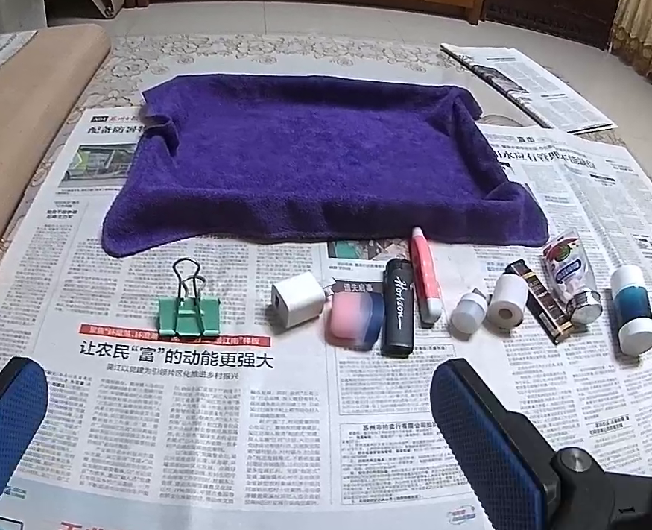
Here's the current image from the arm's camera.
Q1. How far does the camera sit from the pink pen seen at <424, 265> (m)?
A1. The z-distance from the camera to the pink pen seen at <424, 265> is 0.350 metres.

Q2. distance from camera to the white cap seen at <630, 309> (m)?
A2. The range from the camera to the white cap seen at <630, 309> is 0.332 metres.

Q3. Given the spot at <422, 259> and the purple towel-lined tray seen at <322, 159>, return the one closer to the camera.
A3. Of the purple towel-lined tray seen at <322, 159> and the spot at <422, 259>, the one nearer the lens is the spot at <422, 259>.

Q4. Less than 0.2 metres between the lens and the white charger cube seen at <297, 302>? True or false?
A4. false

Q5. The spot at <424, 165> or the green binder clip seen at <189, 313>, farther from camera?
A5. When the spot at <424, 165> and the green binder clip seen at <189, 313> are compared by camera distance, the farther is the spot at <424, 165>.

